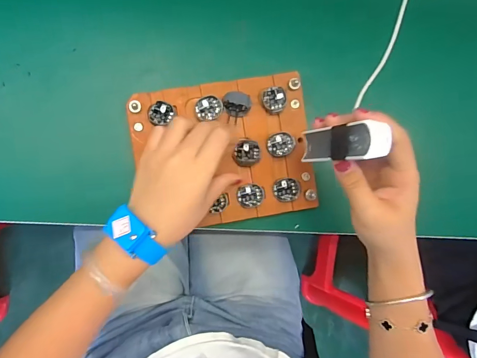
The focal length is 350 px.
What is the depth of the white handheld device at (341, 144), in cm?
27.0
